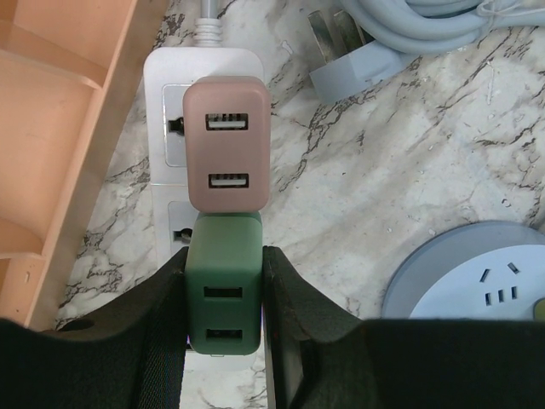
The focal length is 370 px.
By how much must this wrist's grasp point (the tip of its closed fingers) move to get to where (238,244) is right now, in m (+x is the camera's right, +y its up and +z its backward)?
(0.006, 0.007, 0.022)

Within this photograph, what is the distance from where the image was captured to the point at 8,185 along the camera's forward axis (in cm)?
15.8

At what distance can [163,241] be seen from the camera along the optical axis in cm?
16.7

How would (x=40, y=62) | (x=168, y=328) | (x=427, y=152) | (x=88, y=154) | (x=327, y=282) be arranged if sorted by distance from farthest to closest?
1. (x=327, y=282)
2. (x=427, y=152)
3. (x=88, y=154)
4. (x=40, y=62)
5. (x=168, y=328)

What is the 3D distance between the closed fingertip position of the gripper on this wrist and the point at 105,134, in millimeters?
75

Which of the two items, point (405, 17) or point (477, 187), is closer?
point (405, 17)

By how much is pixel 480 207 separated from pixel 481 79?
0.216ft

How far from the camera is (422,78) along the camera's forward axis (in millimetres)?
181

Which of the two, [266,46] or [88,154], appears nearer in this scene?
[88,154]

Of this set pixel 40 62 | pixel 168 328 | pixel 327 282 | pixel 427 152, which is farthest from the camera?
pixel 327 282

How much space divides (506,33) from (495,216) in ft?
0.299

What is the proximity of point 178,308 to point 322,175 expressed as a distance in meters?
0.108

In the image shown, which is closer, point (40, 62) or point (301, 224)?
point (40, 62)

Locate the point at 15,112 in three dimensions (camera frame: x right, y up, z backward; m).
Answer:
(-0.109, 0.039, -0.149)

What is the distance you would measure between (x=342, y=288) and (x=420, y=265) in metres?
0.044

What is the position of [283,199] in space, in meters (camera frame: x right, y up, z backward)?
(0.005, 0.002, -0.196)

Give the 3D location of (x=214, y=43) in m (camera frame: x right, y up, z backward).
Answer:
(-0.025, 0.069, -0.156)

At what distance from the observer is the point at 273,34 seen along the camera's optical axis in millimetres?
170

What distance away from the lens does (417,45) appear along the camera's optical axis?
142 mm

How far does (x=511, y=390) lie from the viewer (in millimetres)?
32

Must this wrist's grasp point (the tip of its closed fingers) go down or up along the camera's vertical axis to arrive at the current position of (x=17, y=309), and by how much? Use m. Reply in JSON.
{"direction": "down", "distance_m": 0.039}

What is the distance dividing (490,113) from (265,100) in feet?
0.449

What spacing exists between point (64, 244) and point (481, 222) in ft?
0.699

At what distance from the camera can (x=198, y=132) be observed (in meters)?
0.107

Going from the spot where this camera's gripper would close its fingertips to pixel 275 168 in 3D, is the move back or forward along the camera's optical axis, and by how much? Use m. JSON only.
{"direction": "forward", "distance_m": 0.043}

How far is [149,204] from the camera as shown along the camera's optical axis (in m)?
0.192

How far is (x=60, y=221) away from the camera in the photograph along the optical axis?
0.491ft
